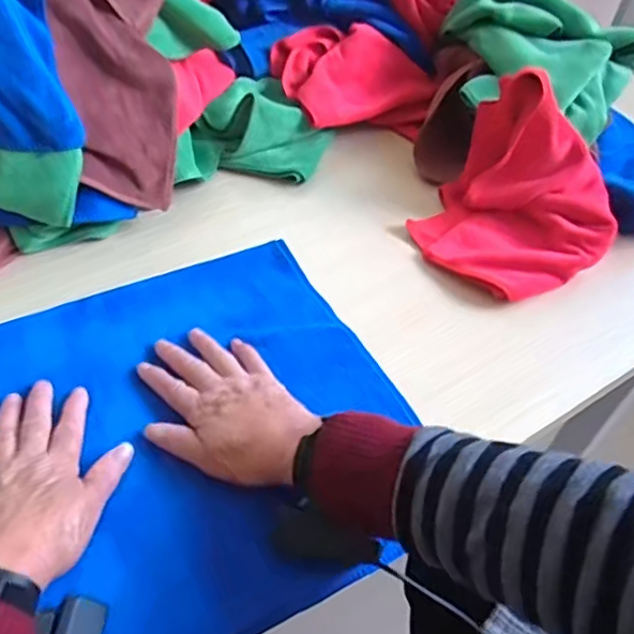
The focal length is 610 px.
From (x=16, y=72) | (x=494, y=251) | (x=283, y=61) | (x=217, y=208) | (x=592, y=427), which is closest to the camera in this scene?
(x=16, y=72)

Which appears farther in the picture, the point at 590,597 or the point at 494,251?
the point at 494,251

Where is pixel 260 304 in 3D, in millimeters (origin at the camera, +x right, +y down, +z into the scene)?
(-52, -11, 563)

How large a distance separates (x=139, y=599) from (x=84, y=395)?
167 millimetres

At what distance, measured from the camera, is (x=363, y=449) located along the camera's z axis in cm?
36.0

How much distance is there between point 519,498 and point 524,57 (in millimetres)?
618

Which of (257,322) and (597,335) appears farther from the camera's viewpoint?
(597,335)

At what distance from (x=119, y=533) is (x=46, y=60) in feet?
1.337

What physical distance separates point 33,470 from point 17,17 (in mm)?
374

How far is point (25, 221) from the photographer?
1.884ft

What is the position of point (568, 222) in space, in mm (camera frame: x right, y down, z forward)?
(259, -98, 628)

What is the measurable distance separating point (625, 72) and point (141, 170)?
58.7 centimetres

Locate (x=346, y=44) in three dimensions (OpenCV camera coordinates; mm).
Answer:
(38, -352, 785)

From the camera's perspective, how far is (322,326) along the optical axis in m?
0.553

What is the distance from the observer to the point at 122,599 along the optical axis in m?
0.379

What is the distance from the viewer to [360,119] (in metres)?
0.787

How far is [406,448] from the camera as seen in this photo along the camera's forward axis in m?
0.354

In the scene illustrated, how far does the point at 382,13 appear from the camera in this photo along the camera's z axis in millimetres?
813

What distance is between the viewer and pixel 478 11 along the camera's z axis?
0.763 meters

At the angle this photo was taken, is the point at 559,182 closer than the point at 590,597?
No

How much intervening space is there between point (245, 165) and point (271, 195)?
1.90 inches

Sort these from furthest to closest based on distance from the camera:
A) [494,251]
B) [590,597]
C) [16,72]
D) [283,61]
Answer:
[283,61] → [494,251] → [16,72] → [590,597]

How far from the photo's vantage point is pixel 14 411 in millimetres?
458
